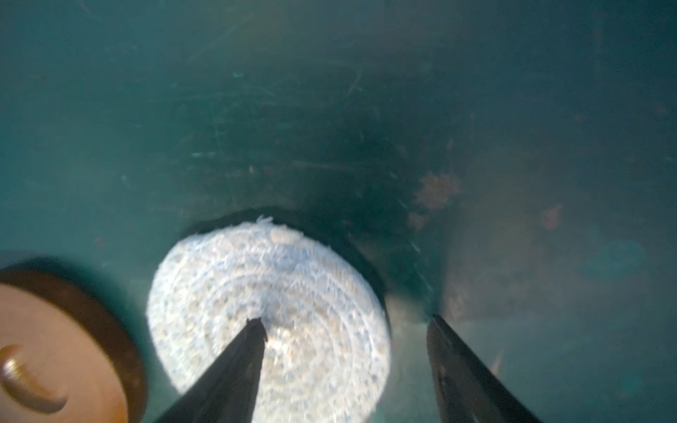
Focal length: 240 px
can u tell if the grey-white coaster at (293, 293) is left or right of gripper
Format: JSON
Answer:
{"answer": "left"}
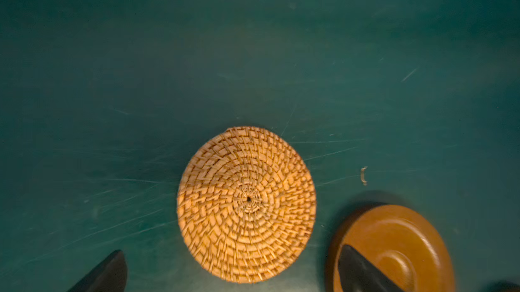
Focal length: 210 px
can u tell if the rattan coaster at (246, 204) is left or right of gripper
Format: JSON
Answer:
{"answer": "right"}
